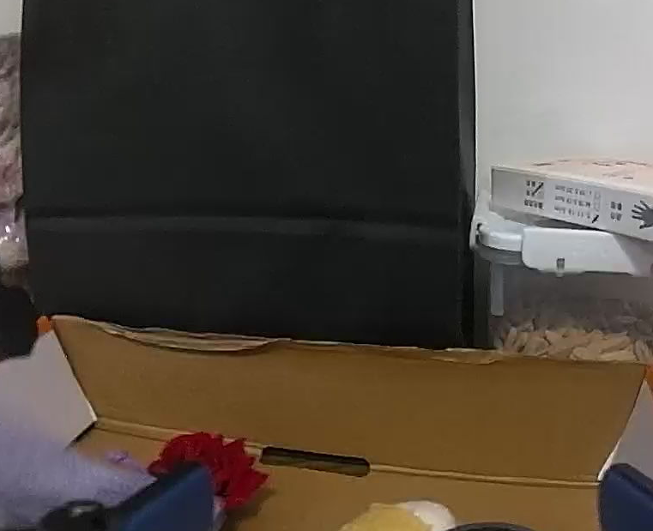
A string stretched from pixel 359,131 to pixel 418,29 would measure 52 mm.
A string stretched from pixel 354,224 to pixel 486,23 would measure 164 mm.
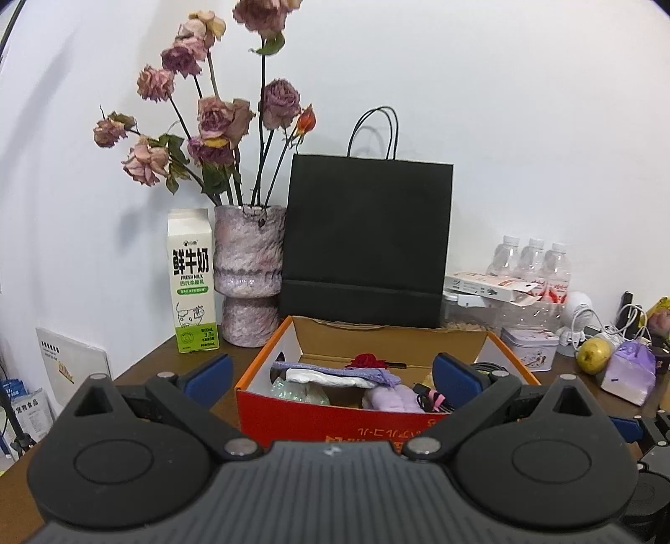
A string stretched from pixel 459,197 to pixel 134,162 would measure 551 mm.
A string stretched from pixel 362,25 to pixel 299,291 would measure 550 mm.
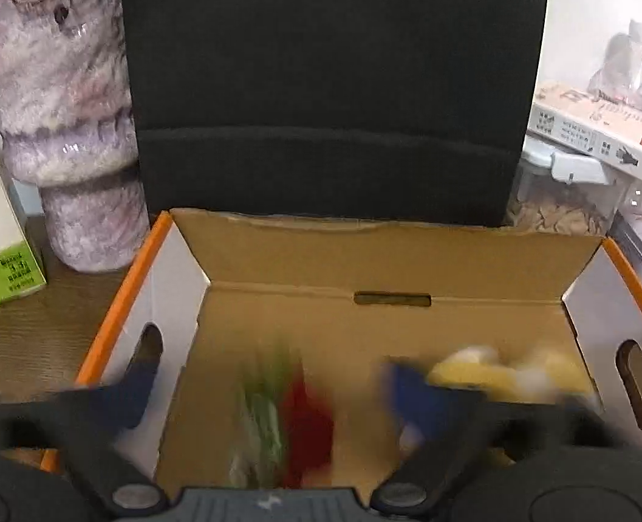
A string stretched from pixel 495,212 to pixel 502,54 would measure 110 mm.
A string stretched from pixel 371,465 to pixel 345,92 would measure 217 mm.
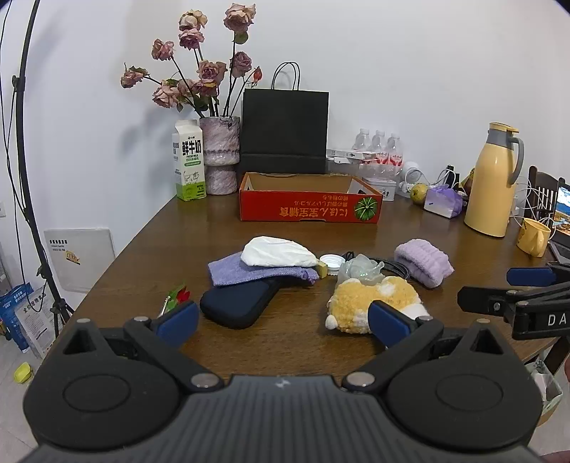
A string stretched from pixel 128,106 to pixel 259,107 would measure 492 mm.
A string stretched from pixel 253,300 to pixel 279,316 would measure 38 mm.
